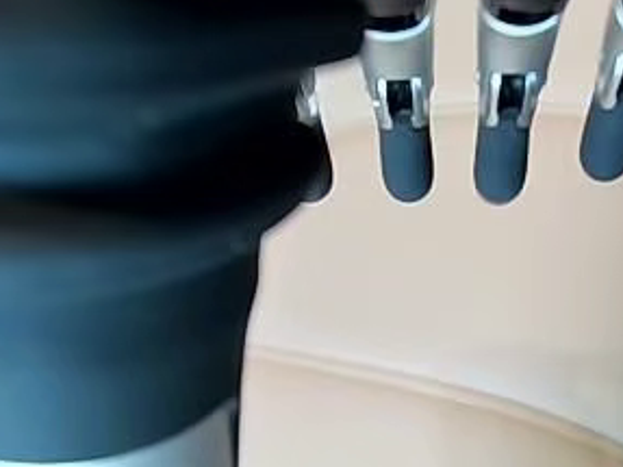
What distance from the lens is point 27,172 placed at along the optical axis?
1.93 inches

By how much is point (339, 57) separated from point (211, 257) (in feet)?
0.077

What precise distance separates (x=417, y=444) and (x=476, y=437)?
0.095ft

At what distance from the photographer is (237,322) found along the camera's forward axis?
64 millimetres

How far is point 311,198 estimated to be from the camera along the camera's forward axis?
0.070 metres

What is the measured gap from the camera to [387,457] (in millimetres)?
323

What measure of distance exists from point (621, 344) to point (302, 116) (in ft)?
1.136

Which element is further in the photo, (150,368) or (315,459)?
(315,459)

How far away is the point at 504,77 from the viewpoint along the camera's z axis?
0.501ft

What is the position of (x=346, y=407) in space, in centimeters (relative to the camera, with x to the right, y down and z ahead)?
(1.8, 9.0, 34.8)

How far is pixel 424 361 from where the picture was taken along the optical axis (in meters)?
0.340

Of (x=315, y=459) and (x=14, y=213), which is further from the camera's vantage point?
(x=315, y=459)

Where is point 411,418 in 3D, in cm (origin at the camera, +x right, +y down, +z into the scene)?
(4.9, 9.1, 32.8)

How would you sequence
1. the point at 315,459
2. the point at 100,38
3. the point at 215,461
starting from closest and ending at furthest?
the point at 100,38 → the point at 215,461 → the point at 315,459

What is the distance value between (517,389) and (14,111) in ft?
1.046

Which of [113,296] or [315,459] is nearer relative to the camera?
[113,296]

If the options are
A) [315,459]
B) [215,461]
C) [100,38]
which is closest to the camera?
[100,38]

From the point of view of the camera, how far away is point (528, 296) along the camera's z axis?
348 mm

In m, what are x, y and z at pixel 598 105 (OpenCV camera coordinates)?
(0.067, -0.030, 0.160)

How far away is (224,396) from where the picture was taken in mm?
64

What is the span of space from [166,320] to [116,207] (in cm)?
1.0

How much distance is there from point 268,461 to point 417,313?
11.4cm

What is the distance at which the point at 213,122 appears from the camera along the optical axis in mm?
54
